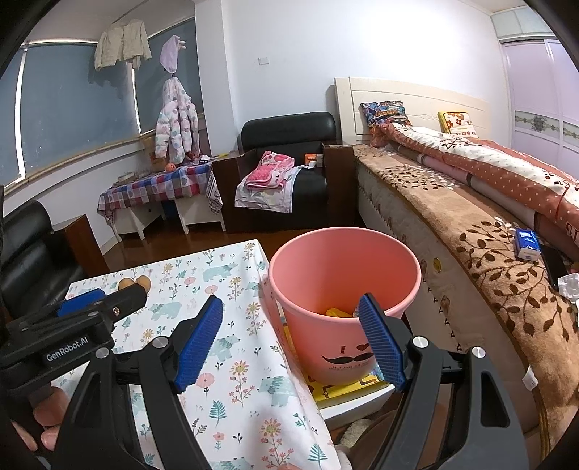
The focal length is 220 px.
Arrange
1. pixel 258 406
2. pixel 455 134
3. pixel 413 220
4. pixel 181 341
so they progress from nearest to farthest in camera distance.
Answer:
pixel 181 341
pixel 258 406
pixel 413 220
pixel 455 134

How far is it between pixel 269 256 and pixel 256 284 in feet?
3.150

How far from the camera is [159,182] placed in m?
1.430

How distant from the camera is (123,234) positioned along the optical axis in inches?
72.47

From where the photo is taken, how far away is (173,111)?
1.420m

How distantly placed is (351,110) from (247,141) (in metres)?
0.920

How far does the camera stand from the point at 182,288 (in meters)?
0.356

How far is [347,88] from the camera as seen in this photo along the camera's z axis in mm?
1522

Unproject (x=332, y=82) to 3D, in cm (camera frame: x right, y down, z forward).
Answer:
(37.2, -139.1, 160.7)

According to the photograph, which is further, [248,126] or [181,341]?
[248,126]

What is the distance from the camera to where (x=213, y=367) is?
220 mm

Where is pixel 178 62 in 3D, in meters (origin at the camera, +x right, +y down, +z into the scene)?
(-1.150, -1.816, 1.536)

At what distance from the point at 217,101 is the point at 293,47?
34.00 inches

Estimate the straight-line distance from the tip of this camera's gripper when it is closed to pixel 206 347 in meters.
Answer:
0.058

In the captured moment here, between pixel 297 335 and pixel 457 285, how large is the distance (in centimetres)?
36.1

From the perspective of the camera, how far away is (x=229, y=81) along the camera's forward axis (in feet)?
5.162

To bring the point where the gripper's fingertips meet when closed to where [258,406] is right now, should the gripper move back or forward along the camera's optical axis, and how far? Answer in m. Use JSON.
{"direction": "forward", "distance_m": 0.045}

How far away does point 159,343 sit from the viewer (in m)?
0.070

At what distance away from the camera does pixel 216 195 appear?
4.712 feet

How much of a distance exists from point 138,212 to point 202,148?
873mm

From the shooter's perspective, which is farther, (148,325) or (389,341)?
(148,325)

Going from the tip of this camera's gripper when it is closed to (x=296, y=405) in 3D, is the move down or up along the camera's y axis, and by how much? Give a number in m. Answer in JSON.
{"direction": "down", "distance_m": 0.123}

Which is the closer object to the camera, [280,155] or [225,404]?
[225,404]

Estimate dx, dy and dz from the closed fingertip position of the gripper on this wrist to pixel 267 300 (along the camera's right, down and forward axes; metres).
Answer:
(-0.034, 0.055, 0.189)

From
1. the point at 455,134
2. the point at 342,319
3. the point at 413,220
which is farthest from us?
the point at 455,134

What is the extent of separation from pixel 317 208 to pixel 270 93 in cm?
121.0

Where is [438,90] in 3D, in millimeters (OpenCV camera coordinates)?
(1367, -1372, 1380)
